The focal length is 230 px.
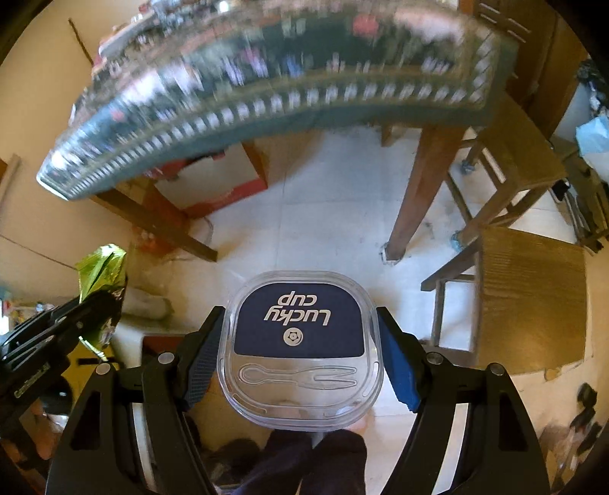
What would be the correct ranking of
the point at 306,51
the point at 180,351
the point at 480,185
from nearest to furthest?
the point at 180,351
the point at 306,51
the point at 480,185

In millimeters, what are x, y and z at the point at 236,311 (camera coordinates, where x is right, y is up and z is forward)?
(-30, -30, 114)

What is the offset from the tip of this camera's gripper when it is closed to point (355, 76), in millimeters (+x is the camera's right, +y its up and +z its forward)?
(47, 179, 18)

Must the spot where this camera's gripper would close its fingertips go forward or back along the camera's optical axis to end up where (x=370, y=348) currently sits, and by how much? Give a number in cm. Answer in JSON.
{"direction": "back", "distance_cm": 3.2}

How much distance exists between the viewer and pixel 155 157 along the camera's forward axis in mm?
251

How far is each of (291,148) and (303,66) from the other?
92.8 centimetres

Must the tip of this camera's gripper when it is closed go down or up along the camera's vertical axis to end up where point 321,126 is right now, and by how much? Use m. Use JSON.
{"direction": "up", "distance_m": 0.162}

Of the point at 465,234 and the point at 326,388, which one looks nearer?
the point at 326,388

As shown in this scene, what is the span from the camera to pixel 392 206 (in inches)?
32.25

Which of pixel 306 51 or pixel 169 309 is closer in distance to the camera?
pixel 306 51

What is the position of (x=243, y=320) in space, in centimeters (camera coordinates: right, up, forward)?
(-2.6, -3.4, 11.0)

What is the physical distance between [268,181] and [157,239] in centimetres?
52.8

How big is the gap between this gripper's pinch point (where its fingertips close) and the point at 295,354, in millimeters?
32

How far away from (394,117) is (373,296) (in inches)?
25.27

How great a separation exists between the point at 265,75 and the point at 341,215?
726mm

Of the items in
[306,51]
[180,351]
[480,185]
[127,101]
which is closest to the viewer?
[180,351]

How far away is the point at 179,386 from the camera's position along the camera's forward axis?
63 millimetres

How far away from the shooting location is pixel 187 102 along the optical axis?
176 mm

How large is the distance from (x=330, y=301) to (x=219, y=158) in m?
0.749

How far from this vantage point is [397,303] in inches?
28.13

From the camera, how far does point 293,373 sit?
9.5 cm

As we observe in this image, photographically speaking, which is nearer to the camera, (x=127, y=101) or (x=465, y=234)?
(x=127, y=101)

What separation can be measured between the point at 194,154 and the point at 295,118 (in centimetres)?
13.5

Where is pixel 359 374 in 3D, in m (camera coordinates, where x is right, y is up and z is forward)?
(0.028, -0.054, 0.092)

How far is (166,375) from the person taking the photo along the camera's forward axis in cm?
6.4

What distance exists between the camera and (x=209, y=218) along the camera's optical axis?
98.6cm

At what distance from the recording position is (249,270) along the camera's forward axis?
0.864m
